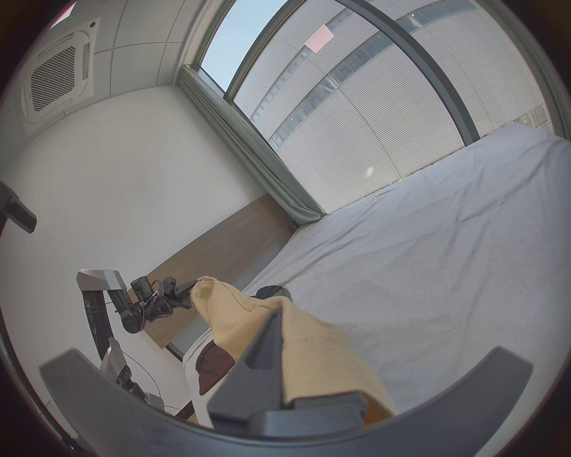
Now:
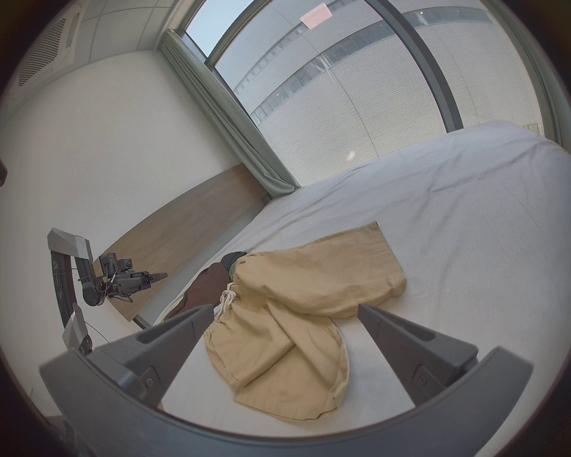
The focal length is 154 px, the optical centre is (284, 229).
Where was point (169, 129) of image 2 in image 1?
[196, 164]
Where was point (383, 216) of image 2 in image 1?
[416, 251]
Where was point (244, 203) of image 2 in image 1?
[272, 232]
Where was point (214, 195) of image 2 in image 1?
[244, 226]
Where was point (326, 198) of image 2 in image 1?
[356, 229]
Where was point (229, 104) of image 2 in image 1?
[251, 137]
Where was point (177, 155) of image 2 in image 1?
[206, 188]
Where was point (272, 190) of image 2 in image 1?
[299, 218]
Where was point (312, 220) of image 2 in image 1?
[345, 253]
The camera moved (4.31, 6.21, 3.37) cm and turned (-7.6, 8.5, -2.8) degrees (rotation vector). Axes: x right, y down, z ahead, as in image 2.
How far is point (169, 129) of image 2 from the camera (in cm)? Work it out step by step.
Match in image 1: (196, 164)
Lens distortion: too large to triangulate
Depth by eye ≈ 96.8 cm
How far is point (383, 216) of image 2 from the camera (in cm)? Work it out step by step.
Match in image 1: (416, 251)
Lens distortion: too large to triangulate
Depth by eye ≈ 36.7 cm
